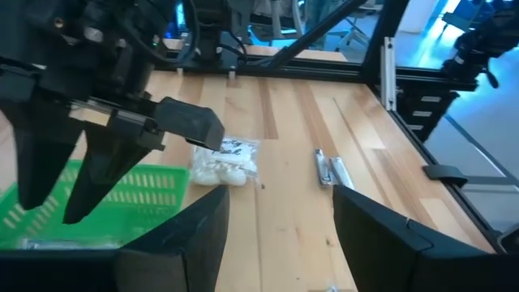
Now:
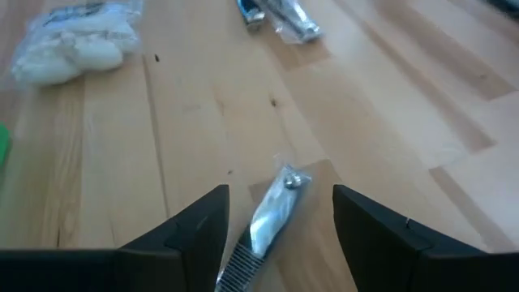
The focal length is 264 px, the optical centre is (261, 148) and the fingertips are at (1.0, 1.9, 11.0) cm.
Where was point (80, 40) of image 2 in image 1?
[228, 168]
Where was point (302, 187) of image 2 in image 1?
out of view
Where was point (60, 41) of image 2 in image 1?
[219, 166]
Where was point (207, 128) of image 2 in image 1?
[288, 246]
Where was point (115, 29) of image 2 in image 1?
[247, 165]
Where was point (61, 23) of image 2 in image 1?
[222, 156]
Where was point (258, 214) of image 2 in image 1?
out of view
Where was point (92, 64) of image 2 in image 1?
[228, 181]
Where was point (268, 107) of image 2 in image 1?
[324, 244]
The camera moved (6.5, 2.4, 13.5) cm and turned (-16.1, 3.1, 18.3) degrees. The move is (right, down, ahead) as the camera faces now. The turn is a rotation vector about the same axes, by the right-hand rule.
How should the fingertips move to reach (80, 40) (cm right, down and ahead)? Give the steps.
In image 1: (228, 168)
Lens distortion: small
Without the rotation = (228, 168) rotated by (16.1, -3.1, -18.3) degrees = (209, 106)
Parallax in x = 209 - 80 = 129 px
Pixels from centre = 209 - 261 = -52 px
Depth = (focal length * move right - pixels from centre * move ahead) / parallax = (264 * 6.5 - (-52) * 13.5) / 129 = (1716 - (-702)) / 129 = 2418 / 129 = 18.7 cm
Right of the camera ≈ -13.0 cm
Down from the camera ≈ -7.8 cm
From the fingertips = (right, down, depth) - fingertips = (-13.0, -7.8, 18.7) - (1.0, 1.9, 11.0) = (-14.0, -9.7, 7.7) cm
Between the fingers? no
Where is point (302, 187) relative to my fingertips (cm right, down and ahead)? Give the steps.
In image 1: out of view, so can't triangulate
Depth ≈ 12.5 cm
Right of the camera = (x - centre x) * depth / focal length = (302 - 261) * 12.5 / 264 = 1.9 cm
Down from the camera = (y - centre y) * depth / focal length = (187 - 148) * 12.5 / 264 = 1.8 cm
From the fingertips = (right, down, depth) - fingertips = (1.9, 1.8, 12.5) - (1.0, 1.9, 11.0) = (0.9, -0.1, 1.5) cm
Between the fingers? maybe
